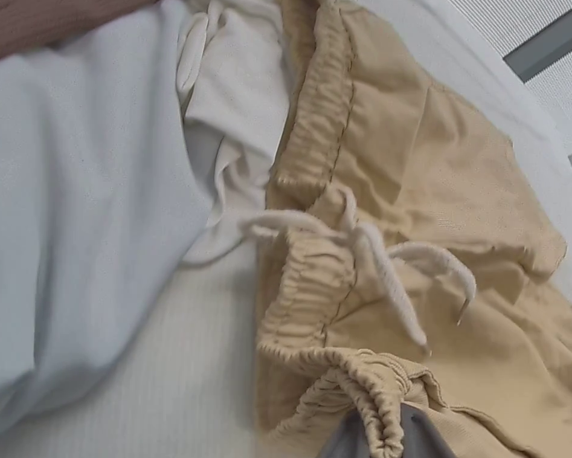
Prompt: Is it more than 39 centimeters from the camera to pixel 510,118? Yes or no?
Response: yes

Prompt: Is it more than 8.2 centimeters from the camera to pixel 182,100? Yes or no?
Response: yes

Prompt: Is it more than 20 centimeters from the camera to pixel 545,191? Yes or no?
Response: yes

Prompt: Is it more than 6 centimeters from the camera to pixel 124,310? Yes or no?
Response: yes

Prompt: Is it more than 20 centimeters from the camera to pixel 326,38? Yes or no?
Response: no

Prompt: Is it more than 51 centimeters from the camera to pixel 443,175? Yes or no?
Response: no

